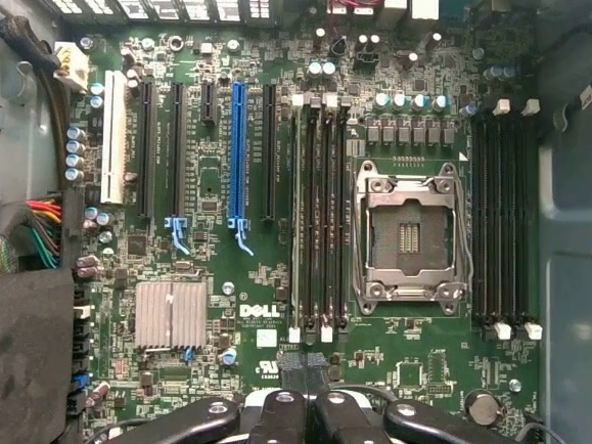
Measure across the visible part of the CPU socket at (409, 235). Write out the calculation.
Actual size ≈ 8.4 cm
Edges: (409, 176), (409, 301)
Size in pixels = 301 − 176 = 125 px
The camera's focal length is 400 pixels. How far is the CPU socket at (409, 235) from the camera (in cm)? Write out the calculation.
Distance = focal length × actual size / size in pixels = 400 × 8.4 / 125 = 26.9 cm
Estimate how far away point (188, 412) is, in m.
0.085
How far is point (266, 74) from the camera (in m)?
0.278
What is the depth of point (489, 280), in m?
0.271
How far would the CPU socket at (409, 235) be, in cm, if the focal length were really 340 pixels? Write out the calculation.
Distance = focal length × actual size / size in pixels = 340 × 8.4 / 125 = 22.8 cm
